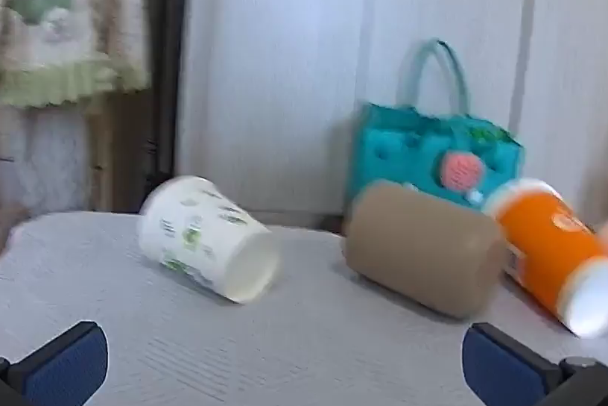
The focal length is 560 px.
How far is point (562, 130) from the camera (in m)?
1.14
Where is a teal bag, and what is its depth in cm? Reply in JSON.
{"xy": [402, 145], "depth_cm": 90.8}
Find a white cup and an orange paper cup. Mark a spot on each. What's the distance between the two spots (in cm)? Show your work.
White cup: at (191, 230), depth ≈ 36.6 cm
Orange paper cup: at (559, 260), depth ≈ 37.0 cm
Offset in the image plane ≈ 26.6 cm
Depth offset = 37.0 − 36.6 = 0.4 cm
Distance = √(offset in the image plane² + depth offset²) = √(26.6² + 0.4²) = 26.6 cm
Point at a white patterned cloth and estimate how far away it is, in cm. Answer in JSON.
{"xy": [323, 378], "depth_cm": 29.7}
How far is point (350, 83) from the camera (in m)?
1.07
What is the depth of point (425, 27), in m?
1.05
